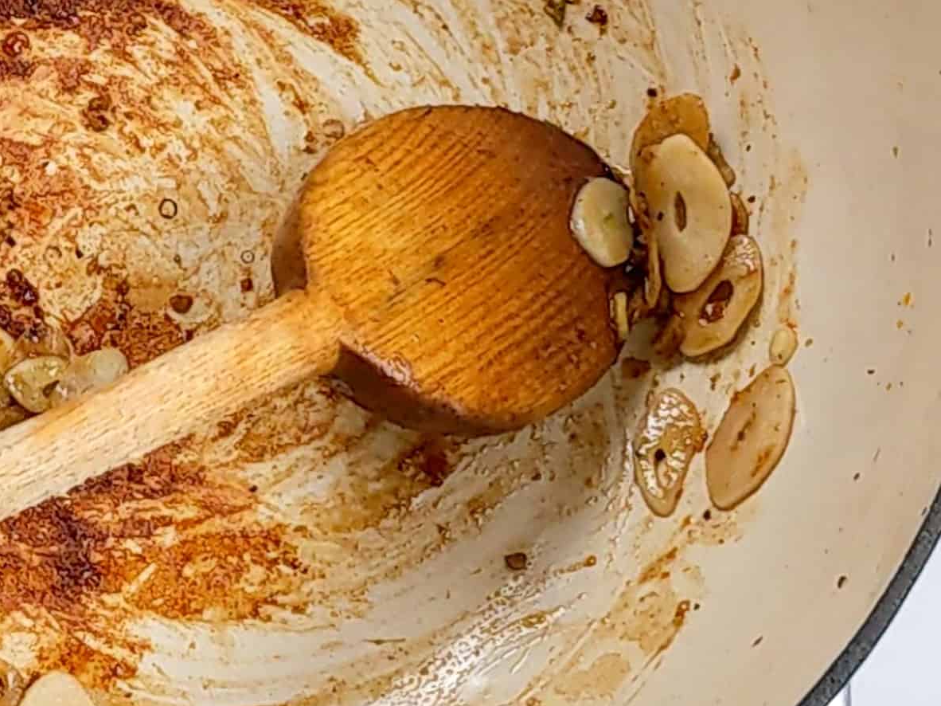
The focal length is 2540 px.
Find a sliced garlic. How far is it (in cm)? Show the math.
Position in the image: (685, 210)
Endpoints: (674, 135), (696, 287)
Size in pixels = √((696 - 674)² + (287 - 135)²) = 154 px
Real size ≈ 2.5 cm
Distance from the camera = focal length × real size / size in pixels = 2540 × 2.5 / 154 = 41.2 cm
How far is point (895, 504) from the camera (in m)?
0.368
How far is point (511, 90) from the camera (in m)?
0.452
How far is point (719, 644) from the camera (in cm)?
39.2
